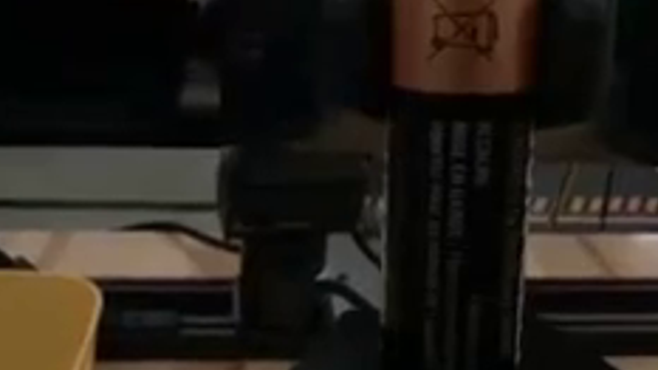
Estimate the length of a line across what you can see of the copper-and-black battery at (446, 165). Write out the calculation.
Physical span ≈ 1.2 cm
Endpoints: (390, 165), (525, 167)
Span in pixels = sqrt((525 - 390)^2 + (167 - 165)^2) = 135 px
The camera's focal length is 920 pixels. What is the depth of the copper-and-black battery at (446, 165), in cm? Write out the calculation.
Depth = focal length * physical span / span in pixels = 920 * 1.2 / 135 = 8.2 cm
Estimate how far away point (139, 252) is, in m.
0.710
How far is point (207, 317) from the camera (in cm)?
61.0
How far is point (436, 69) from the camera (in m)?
0.081
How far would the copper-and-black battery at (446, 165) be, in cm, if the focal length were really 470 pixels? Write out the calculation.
Depth = focal length * physical span / span in pixels = 470 * 1.2 / 135 = 4.2 cm
